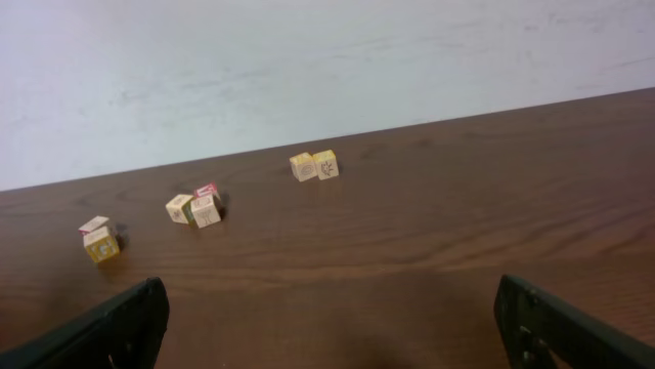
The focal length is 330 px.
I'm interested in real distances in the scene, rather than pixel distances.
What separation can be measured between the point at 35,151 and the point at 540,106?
96.9cm

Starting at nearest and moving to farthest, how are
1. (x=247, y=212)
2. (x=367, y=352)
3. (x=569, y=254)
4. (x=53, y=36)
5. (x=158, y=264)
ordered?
1. (x=367, y=352)
2. (x=569, y=254)
3. (x=158, y=264)
4. (x=247, y=212)
5. (x=53, y=36)

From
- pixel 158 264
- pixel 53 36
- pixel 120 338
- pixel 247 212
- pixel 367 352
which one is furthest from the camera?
pixel 53 36

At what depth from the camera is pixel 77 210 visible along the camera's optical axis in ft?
1.86

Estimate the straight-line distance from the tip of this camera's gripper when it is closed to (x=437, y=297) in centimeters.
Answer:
22.2

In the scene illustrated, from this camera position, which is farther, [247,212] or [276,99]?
[276,99]

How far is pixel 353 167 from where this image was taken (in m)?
0.50

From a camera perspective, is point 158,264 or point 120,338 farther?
point 158,264

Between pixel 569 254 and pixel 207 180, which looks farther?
pixel 207 180

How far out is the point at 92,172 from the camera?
2.269 ft

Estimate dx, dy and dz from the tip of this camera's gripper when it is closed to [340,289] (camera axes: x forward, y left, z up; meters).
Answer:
(0.218, -0.015, -0.065)

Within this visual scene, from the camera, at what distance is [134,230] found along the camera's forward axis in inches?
18.77

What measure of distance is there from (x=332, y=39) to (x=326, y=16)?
3.4 centimetres

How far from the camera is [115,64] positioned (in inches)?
22.52

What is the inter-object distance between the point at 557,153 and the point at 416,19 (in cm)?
27.8

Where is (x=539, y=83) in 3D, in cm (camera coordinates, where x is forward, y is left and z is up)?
(54.2, -35.5, 16.4)

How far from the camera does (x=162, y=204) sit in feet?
1.72

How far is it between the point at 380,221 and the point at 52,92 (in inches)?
25.40

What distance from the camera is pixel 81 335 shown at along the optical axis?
2.63 inches

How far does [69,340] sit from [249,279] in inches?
11.52

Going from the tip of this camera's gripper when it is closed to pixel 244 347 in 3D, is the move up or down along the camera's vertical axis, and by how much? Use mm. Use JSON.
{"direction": "down", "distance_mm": 104}

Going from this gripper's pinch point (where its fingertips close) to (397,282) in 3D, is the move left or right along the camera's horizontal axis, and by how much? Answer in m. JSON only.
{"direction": "right", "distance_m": 0.068}

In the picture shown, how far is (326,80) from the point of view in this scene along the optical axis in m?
0.56

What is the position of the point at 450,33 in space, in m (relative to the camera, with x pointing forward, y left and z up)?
(0.513, -0.196, 0.233)

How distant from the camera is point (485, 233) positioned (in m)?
0.34

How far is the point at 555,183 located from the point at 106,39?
0.70 metres

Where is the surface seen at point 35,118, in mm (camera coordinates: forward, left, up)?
(637, 561, 125)
